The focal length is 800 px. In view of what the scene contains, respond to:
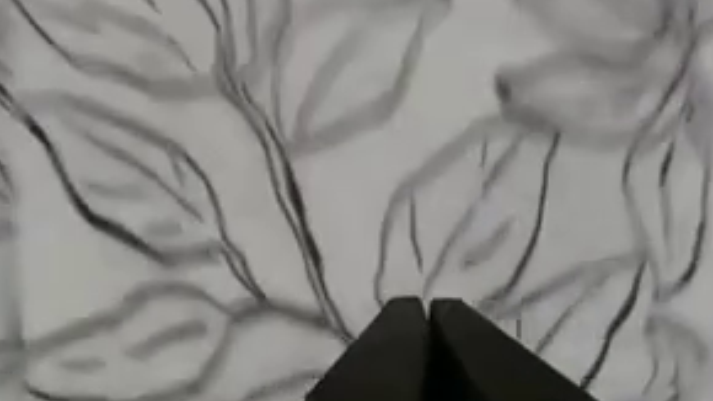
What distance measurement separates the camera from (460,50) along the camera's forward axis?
0.224 m

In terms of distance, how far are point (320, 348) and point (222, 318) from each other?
2.5 cm

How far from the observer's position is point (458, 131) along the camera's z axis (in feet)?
0.716

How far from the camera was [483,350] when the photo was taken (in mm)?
87

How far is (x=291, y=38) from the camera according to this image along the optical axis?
8.67 inches

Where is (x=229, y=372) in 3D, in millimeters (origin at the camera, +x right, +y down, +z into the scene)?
(-30, 41, 188)

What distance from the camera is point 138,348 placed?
0.605 ft

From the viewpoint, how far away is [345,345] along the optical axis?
7.71 inches

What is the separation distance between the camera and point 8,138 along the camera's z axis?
0.649 feet

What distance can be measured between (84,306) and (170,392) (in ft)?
0.093

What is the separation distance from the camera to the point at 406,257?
205 mm

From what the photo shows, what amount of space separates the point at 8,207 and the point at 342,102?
89mm

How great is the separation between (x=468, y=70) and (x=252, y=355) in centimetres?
9.8

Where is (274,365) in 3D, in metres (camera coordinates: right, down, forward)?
(-0.020, 0.040, 0.191)

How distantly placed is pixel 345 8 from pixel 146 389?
0.371 ft

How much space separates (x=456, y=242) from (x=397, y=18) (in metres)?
0.064

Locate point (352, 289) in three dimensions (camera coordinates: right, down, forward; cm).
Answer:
(-0.1, 2.2, 20.0)

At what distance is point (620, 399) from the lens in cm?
21.1
